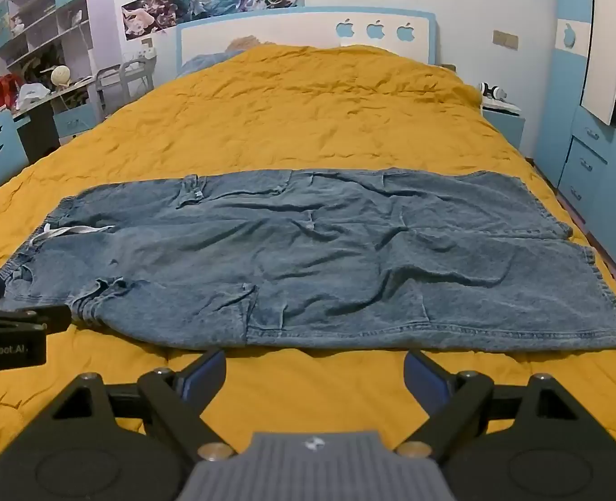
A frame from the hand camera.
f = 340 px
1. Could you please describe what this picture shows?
A pair of robotic grippers faces a bed in a bedroom, where a piece of blue denim clothing is laid out sideways on a yellow cover.
2. Straight-line distance, the hems at x=591, y=268 to point x=281, y=363 (m)?
Best guess: 0.49 metres.
3. Is point x=82, y=92 nearer to the camera than point x=247, y=90, or the other way round?
Point x=247, y=90.
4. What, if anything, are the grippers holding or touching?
Nothing appears to be held.
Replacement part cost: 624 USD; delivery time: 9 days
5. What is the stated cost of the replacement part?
The stated cost of the replacement part is 624 USD.
6. Does point x=281, y=363 appear deeper in the image than the hems at x=591, y=268? Yes or no?
No.
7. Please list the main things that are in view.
Jeans, bed, yellow bedding, headboard, cabinets, black grippers
